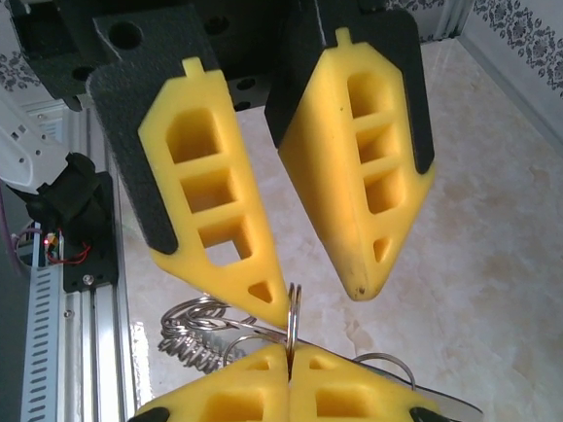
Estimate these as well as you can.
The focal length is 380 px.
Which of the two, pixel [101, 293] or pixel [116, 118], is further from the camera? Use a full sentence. Of pixel [101, 293] and pixel [116, 118], the one farther from the camera is pixel [101, 293].
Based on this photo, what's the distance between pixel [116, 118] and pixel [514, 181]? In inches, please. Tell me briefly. Straight-line distance, pixel [116, 118] to pixel [514, 181]: 25.8 in.
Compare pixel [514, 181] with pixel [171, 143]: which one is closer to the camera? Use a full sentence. Looking at pixel [514, 181] and pixel [171, 143], the camera sits closer to pixel [171, 143].
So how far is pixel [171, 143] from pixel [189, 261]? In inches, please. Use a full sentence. Pixel [171, 143] and pixel [189, 261] sit about 1.0 in from each other.
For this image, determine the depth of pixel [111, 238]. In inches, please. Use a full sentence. The camera's distance to pixel [111, 238] comes out to 21.8 in.
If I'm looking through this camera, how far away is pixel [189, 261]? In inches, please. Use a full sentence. The range from the camera to pixel [189, 261] is 3.2 in.
